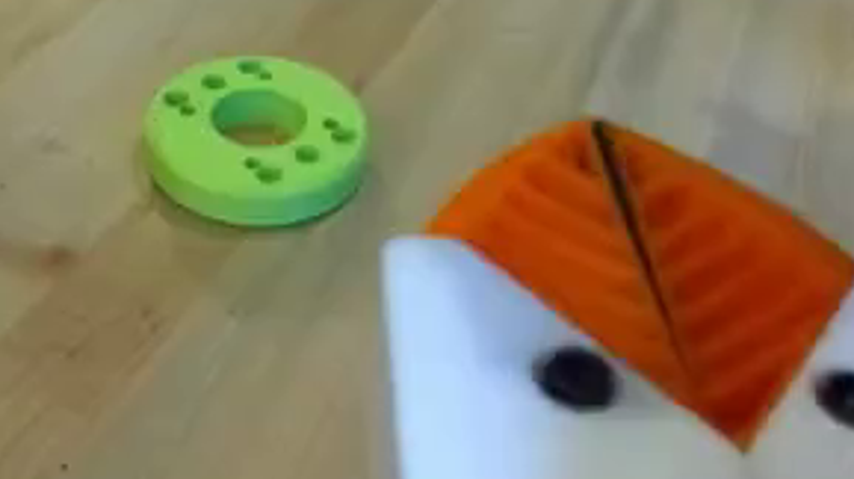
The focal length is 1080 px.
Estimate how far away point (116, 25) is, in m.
0.499
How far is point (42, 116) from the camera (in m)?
0.444
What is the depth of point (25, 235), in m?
0.389
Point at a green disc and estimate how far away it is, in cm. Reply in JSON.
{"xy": [255, 119], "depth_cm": 44.1}
